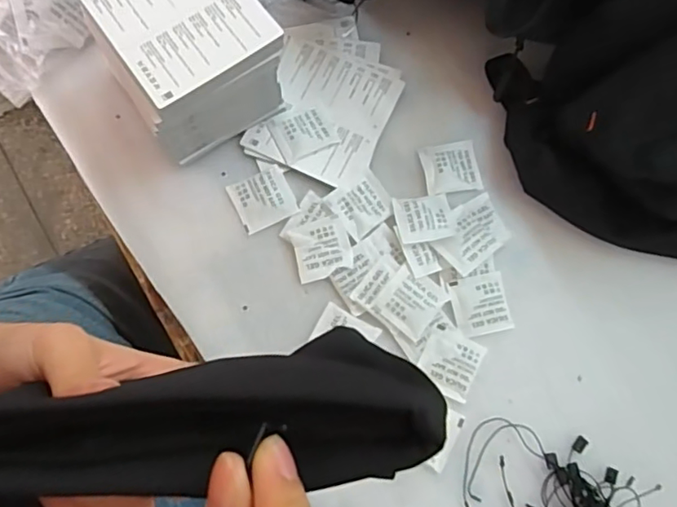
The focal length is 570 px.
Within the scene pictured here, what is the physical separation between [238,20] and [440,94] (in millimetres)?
170

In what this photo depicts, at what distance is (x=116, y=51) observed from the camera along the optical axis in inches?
13.69

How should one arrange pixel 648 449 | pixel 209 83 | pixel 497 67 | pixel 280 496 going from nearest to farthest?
pixel 280 496 < pixel 209 83 < pixel 648 449 < pixel 497 67

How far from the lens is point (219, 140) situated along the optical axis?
0.412 m

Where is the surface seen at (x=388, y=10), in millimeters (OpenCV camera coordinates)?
(40, -194, 453)

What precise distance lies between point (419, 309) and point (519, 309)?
7.4cm

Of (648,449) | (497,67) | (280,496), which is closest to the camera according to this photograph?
(280,496)

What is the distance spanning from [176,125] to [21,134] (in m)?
1.021

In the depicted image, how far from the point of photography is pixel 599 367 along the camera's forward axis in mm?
400

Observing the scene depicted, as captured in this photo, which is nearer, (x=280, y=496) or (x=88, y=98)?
(x=280, y=496)

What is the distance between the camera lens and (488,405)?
385 millimetres

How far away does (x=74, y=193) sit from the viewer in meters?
1.173

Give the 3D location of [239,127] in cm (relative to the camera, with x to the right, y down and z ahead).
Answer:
(-7.2, -9.1, 41.3)

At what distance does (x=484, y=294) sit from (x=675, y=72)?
0.179 metres

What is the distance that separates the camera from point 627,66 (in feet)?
1.181

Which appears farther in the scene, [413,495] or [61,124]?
[61,124]

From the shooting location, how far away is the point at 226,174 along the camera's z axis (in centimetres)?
41.3

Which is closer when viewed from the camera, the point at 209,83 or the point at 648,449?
the point at 209,83

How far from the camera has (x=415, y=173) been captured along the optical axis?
16.65 inches

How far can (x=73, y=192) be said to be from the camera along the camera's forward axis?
117.2 cm

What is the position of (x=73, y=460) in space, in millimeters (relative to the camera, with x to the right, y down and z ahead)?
(-77, 60, 165)

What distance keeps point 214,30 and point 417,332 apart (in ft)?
0.769

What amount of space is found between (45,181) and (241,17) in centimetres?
98.3
